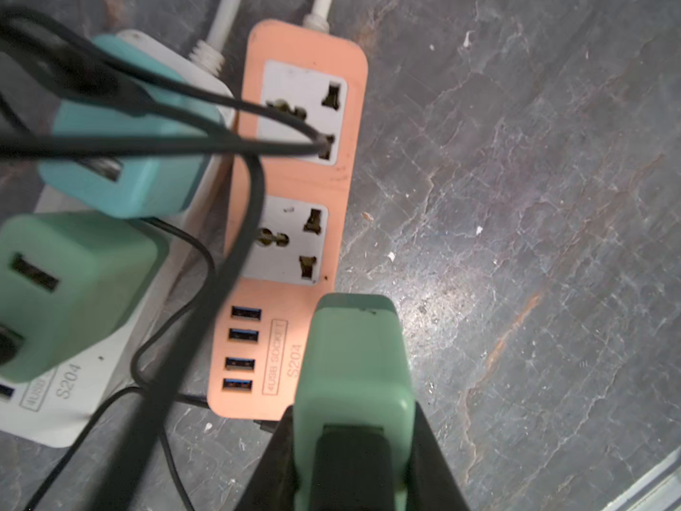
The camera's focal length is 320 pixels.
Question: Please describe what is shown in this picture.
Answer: Two power strips, one peach-orange and one white, lie on a grey marbled surface with green and blue adapters and dark cables around them, while a dark gripper is visible at the bottom edge.

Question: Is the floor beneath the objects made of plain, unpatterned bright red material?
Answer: No, it is grey and marbled.

Question: How far into the scene is the orange power strip at (309, 180), counting from the camera? In m, please. Return JSON.
Answer: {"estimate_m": 0.135}

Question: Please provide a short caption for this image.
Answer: Power strips, adapters and cables on a marbled surface.

